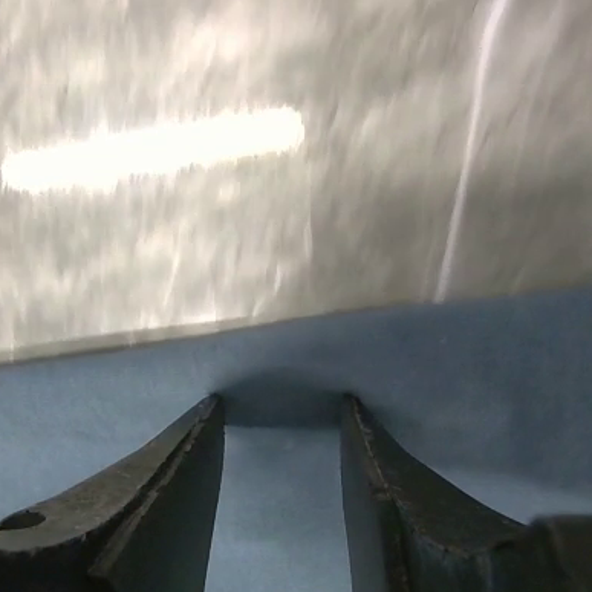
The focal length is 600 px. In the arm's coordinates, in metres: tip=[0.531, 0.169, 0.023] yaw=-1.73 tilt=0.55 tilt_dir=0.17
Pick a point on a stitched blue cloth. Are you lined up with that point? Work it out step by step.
Stitched blue cloth: at (549, 401)
Spot straight below the gripper: (282, 406)
Gap right in the picture ≈ 0.063 m
Gap up in the picture ≈ 0.007 m
Picture right, in the arm's axes = (cos(yaw), sin(yaw)) = (cos(-1.73), sin(-1.73)) = (-0.159, -0.987)
Picture up, in the arm's axes = (-sin(yaw), cos(yaw)) = (0.987, -0.159)
Move = gap right * picture right + gap up * picture up = 0.063 * (-0.159, -0.987) + 0.007 * (0.987, -0.159) = (-0.003, -0.063) m
Target = tip + move = (0.531, 0.169) + (-0.003, -0.063) = (0.528, 0.106) m
Distance to move = sqrt((-0.003)^2 + (-0.063)^2) = 0.063 m
Lined up (within 0.02 m)? 0.063 >= 0.02, so no
